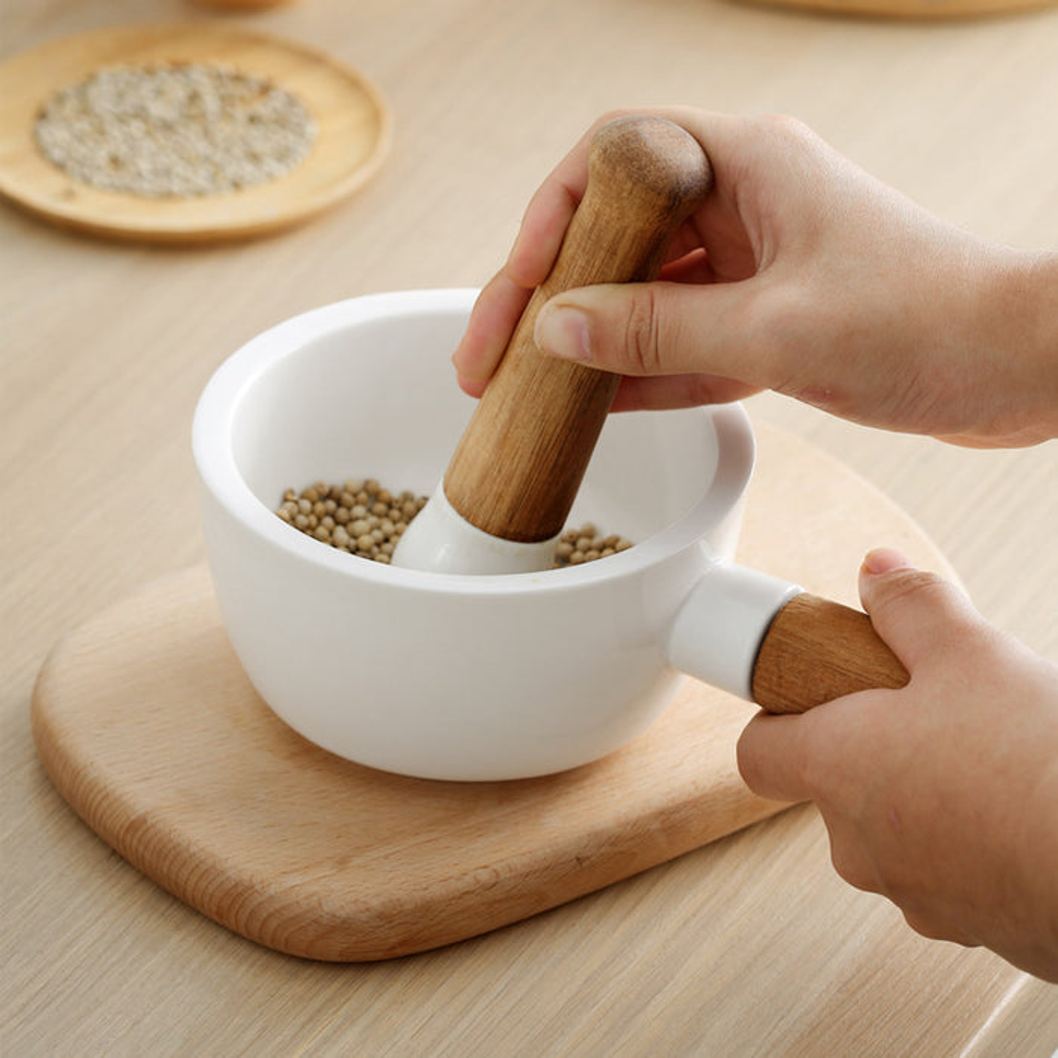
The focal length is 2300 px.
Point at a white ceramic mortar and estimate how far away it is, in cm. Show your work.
Pixel: (457, 626)
Edge pixels: (194, 449), (751, 667)
Span in the image = √((751 - 194)² + (667 - 449)²) = 598 px
Real span ≈ 13.4 cm
Distance = focal length · real span / span in the image = 2300 · 13.4 / 598 = 51.5 cm
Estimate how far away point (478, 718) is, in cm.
50.9
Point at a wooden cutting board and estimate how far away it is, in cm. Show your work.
Pixel: (402, 835)
Edge pixels: (92, 827), (946, 570)
Span in the image = √((946 - 92)² + (827 - 570)²) = 892 px
Real span ≈ 20.9 cm
Distance = focal length · real span / span in the image = 2300 · 20.9 / 892 = 53.9 cm
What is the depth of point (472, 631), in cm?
49.2
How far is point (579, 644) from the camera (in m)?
0.500
